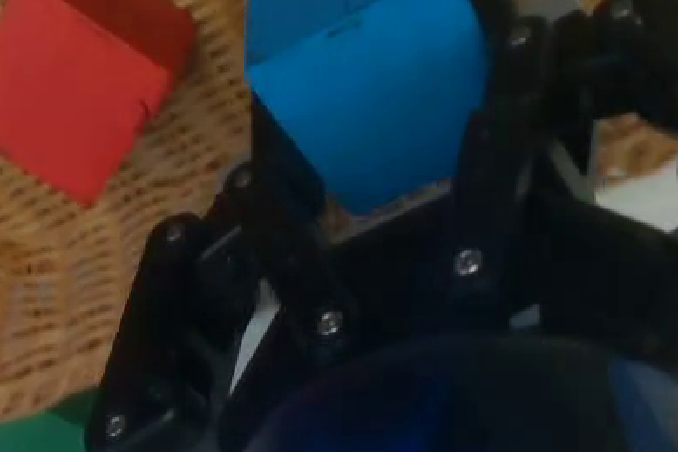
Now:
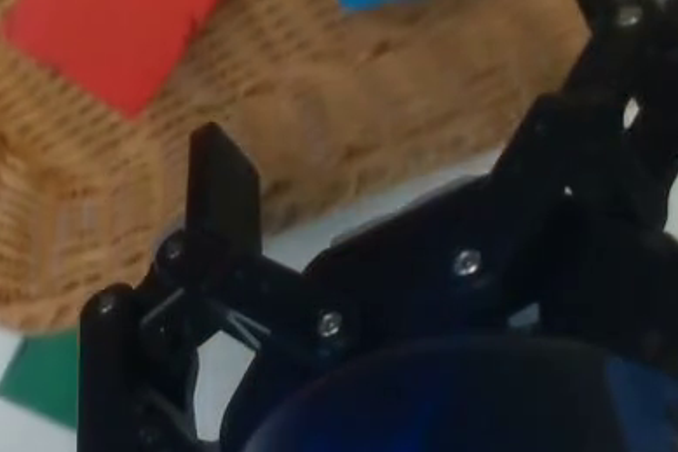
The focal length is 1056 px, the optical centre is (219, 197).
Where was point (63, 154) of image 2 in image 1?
[19, 226]
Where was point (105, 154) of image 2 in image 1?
[62, 226]
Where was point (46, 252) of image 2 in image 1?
out of view
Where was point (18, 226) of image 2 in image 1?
out of view
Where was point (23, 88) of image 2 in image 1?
out of view
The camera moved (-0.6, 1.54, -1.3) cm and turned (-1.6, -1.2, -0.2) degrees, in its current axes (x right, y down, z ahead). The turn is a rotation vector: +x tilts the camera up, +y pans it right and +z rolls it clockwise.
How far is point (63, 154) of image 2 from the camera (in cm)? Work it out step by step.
In image 1: (19, 226)
Lens distortion: small
Without the rotation = (19, 226) rotated by (1.6, 1.2, 0.2) degrees = (42, 196)
Parallax in y = 196 − 154 = 42 px
Pixels from centre = 196 − 197 = -1 px
Depth = (focal length × move down − pixels from centre × move ahead) / parallax = (1056 × 1.54 − (-1) × (-1.3)) / 42 = (1626.24 − 1.3) / 42 = 1624.94 / 42 = 38.7 cm
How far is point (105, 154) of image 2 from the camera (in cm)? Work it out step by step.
In image 1: (62, 226)
Lens distortion: small
Without the rotation = (62, 226) rotated by (1.6, 1.2, 0.2) degrees = (85, 196)
Parallax in y = 196 − 154 = 42 px
Pixels from centre = 196 − 197 = -1 px
Depth = (focal length × move down − pixels from centre × move ahead) / parallax = (1056 × 1.54 − (-1) × (-1.3)) / 42 = (1626.24 − 1.3) / 42 = 1624.94 / 42 = 38.7 cm
